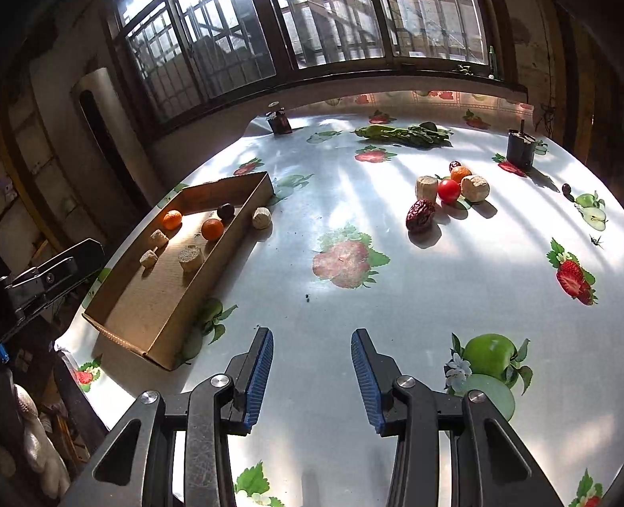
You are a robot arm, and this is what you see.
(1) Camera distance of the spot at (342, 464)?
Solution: ~11.1 centimeters
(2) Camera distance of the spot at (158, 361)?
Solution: ~17.4 centimeters
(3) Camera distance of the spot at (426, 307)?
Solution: ~18.1 centimeters
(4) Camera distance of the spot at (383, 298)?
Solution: ~19.8 centimeters
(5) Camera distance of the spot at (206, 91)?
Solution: ~139.7 centimeters
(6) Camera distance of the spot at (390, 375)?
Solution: ~7.5 centimeters
